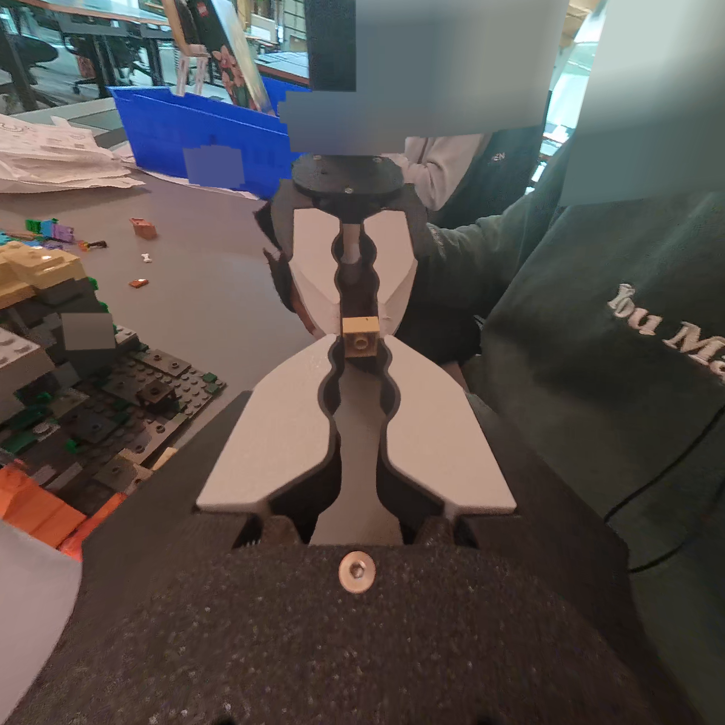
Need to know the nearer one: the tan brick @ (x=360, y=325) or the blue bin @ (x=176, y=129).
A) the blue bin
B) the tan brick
B
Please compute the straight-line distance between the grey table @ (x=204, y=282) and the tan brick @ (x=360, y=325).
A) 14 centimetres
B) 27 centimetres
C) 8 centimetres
B
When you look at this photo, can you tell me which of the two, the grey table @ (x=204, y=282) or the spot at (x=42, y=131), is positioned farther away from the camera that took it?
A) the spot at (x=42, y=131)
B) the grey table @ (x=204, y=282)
A
